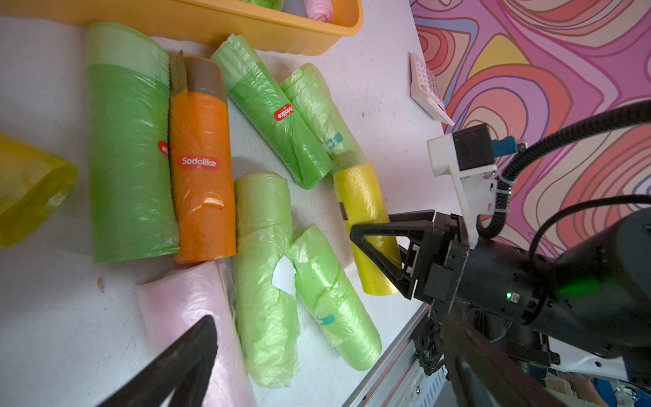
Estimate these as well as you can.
Measured from the camera, the orange roll located at <202, 169> is 16.7 cm away.
The pink roll located at <190, 310> lies at a distance from the orange roll located at <202, 169> of about 9.0 cm.
The real-world distance between the pale green roll located at <316, 102> and pixel <519, 119> is approximately 52.9 cm.
Pixel <590, 364> and pixel <158, 41> are 56.7 cm apart.
The offset in depth of pixel <590, 364> relative to pixel <230, 41> is 8.7 cm.
Out of the pale green roll located at <316, 102> and the pink roll located at <190, 310>, the one further from the camera is the pale green roll.
Looking at pixel <450, 60> and pixel <300, 133>, the one further back is pixel <450, 60>.
